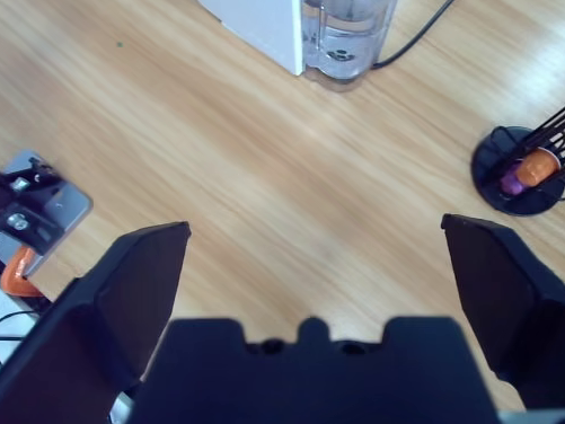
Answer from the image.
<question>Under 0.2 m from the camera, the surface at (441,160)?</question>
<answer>No.</answer>
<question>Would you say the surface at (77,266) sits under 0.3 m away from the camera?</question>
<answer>No.</answer>
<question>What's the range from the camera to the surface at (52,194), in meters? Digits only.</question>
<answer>0.403</answer>
